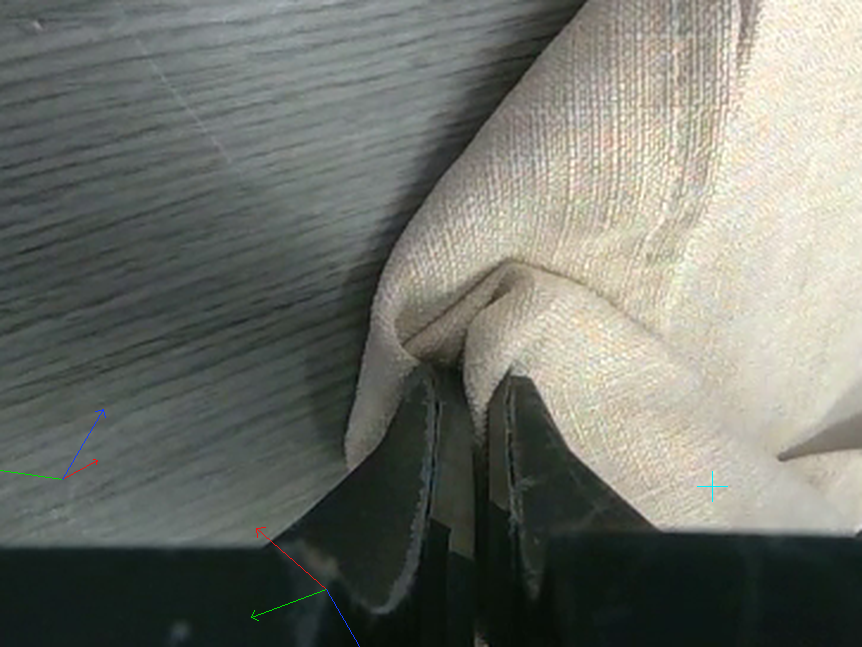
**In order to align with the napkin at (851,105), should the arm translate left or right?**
Right.

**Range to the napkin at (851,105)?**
Around 0.196 metres.

